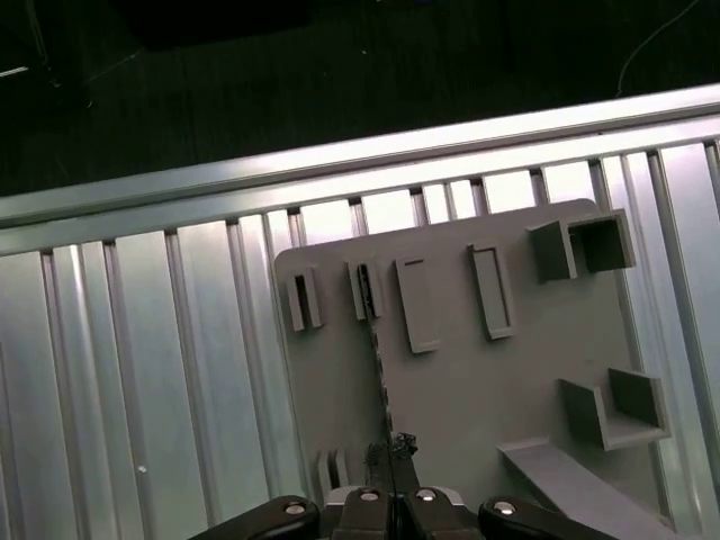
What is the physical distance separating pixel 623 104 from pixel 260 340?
28.1 centimetres

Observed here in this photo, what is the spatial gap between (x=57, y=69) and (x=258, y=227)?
1170mm

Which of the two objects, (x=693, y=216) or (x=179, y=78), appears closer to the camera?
(x=693, y=216)

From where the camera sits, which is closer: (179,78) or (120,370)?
(120,370)

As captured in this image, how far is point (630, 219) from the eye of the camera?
0.287 meters

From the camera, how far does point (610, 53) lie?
115.0cm

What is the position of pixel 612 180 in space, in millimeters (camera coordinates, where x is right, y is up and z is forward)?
(166, 63, 289)

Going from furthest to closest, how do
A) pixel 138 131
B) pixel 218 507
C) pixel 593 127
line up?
pixel 138 131 > pixel 593 127 > pixel 218 507

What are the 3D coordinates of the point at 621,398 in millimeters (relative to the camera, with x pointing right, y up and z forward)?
(158, -74, 265)

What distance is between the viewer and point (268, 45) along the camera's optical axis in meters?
1.118

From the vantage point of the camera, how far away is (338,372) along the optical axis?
0.273 metres

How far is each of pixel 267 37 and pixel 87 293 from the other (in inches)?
41.07

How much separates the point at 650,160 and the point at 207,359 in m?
0.316

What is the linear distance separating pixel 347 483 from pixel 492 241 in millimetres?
162

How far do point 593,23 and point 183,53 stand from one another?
1.057 meters

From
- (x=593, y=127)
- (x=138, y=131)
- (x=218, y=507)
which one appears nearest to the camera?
(x=218, y=507)

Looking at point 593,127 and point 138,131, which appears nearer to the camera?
point 593,127

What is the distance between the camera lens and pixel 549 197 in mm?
288

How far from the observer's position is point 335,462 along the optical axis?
0.840 ft

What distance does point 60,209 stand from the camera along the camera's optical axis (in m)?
0.278

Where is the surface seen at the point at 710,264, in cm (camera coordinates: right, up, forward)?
(23.0, 0.7, 28.7)

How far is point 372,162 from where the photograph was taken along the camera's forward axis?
29.0 centimetres

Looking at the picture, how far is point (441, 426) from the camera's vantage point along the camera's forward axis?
272mm
